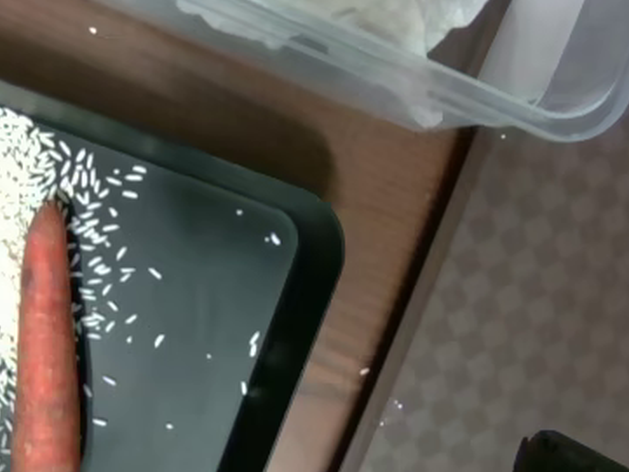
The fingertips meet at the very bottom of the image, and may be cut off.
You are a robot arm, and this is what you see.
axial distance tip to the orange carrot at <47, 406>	10.8 centimetres
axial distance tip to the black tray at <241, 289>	15.3 centimetres
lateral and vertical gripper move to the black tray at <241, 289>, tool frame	Left: 0.4 centimetres, down: 5.0 centimetres
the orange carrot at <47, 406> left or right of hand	Left
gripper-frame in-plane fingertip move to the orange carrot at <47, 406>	Left: 8.2 centimetres, down: 7.9 centimetres
